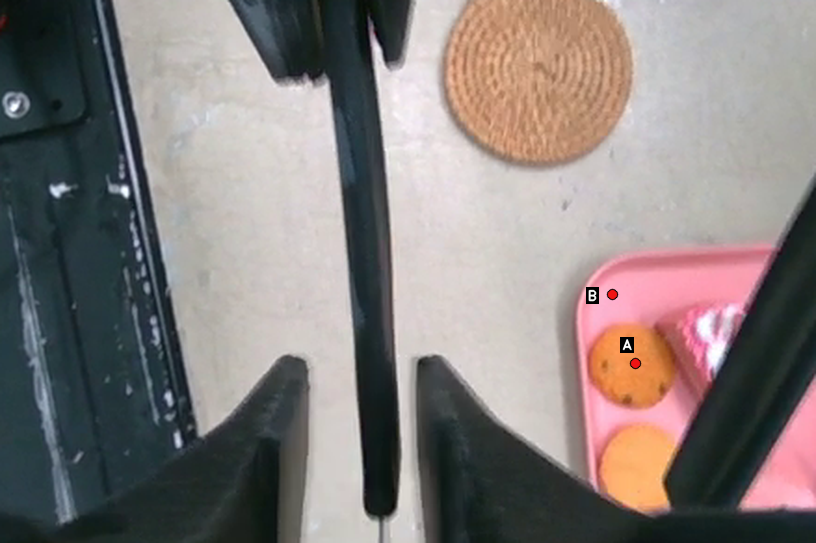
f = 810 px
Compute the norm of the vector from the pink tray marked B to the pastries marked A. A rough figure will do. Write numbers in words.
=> Four centimetres
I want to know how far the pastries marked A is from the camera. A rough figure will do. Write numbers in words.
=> Forty centimetres
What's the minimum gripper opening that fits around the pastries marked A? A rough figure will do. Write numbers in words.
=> Four centimetres
